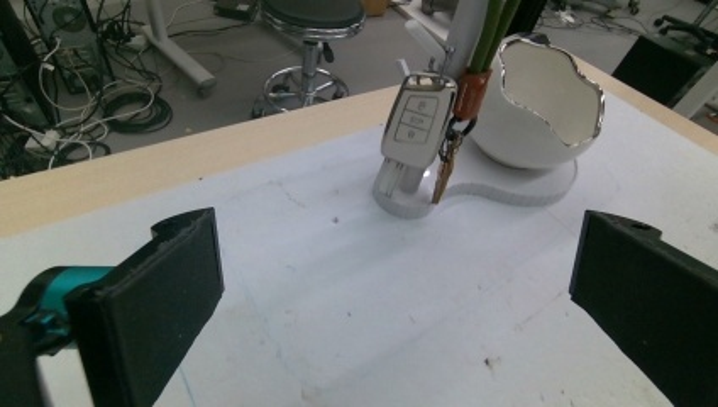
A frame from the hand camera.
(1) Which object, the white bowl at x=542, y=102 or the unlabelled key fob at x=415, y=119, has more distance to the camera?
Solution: It's the white bowl.
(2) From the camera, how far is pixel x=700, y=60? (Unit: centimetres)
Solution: Estimated at 162.5 centimetres.
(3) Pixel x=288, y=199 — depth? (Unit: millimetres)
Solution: Close to 317 millimetres.
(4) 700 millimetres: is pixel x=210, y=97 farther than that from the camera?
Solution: yes
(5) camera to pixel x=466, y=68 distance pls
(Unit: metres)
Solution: It's roughly 0.235 metres from the lens.
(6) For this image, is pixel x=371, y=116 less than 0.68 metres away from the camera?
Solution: yes
